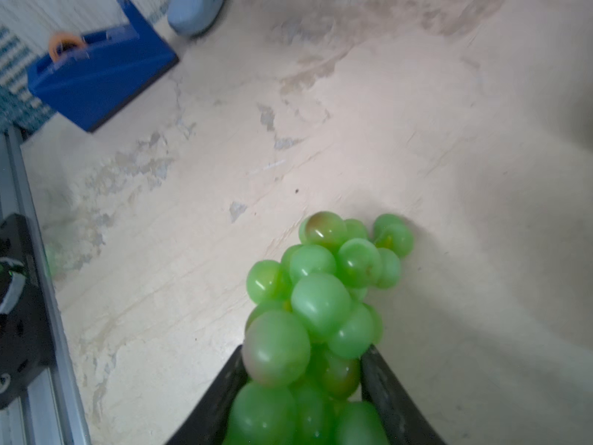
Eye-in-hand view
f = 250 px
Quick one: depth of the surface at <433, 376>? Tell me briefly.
Depth: 13.3 cm.
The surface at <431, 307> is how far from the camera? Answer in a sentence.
It's roughly 14.5 cm from the lens.
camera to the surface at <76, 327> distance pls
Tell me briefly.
Looks like 22.5 cm.
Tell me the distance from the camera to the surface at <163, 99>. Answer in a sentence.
The camera is 31.7 cm from the surface at <163, 99>.
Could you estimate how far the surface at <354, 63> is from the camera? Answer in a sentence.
I'd estimate 23.7 cm.
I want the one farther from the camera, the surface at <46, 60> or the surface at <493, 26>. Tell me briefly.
Probably the surface at <46, 60>.
